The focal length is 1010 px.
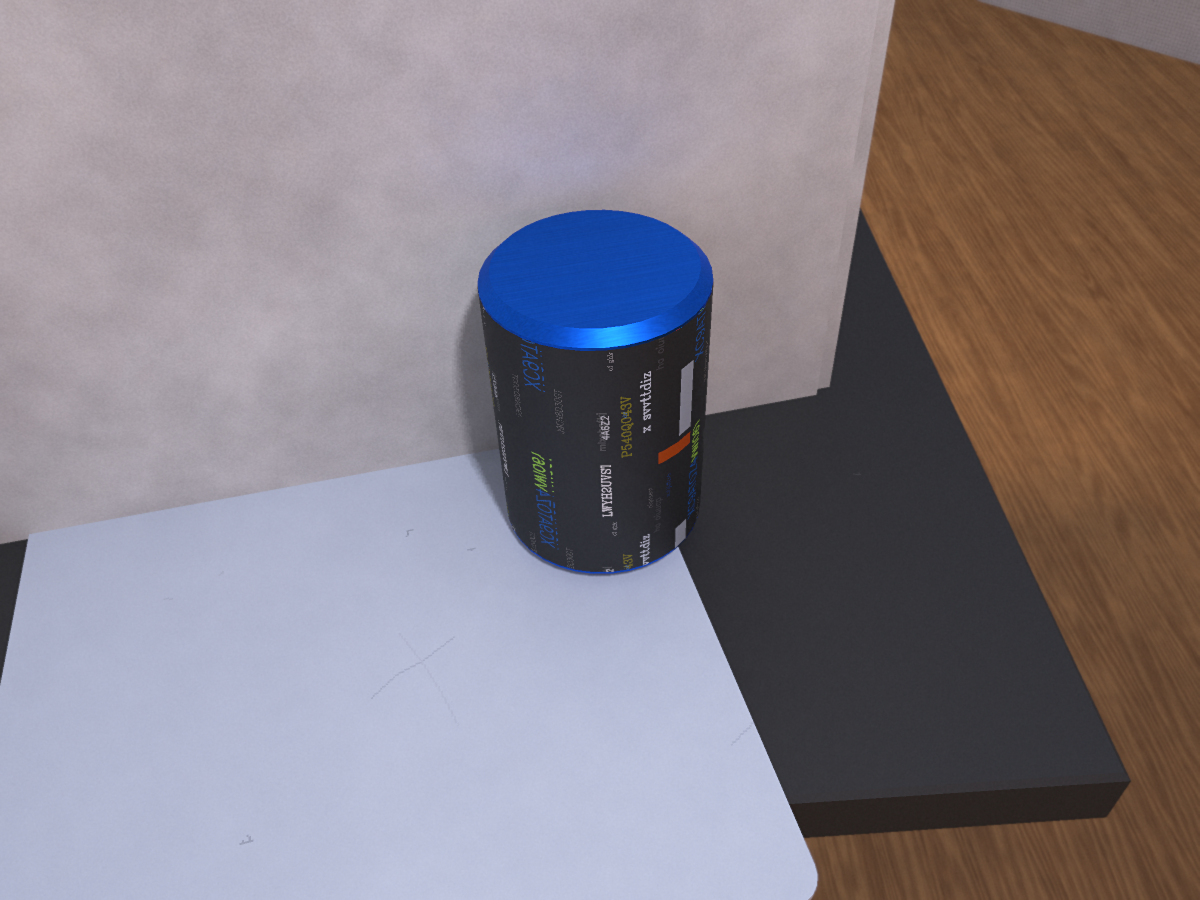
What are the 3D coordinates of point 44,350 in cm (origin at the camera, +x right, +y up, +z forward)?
(-18.6, 3.3, 33.7)

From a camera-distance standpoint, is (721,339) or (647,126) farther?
(721,339)

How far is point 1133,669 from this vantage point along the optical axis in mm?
1318

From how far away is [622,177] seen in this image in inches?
13.54

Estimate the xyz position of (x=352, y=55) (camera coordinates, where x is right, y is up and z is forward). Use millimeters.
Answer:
(-73, 116, 296)

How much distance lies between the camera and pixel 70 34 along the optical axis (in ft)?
0.901

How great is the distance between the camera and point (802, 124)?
1.136 ft

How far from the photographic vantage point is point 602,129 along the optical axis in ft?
1.083

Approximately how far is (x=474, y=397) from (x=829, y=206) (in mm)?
152

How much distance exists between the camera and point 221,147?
305 mm

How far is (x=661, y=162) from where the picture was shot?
0.344 meters

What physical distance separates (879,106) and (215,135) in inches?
97.39

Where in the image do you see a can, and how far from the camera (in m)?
[599,385], 0.300 m

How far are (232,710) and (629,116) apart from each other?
0.233 m

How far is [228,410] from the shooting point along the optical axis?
371mm

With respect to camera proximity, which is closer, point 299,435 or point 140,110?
point 140,110

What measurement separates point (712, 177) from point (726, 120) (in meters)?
0.021
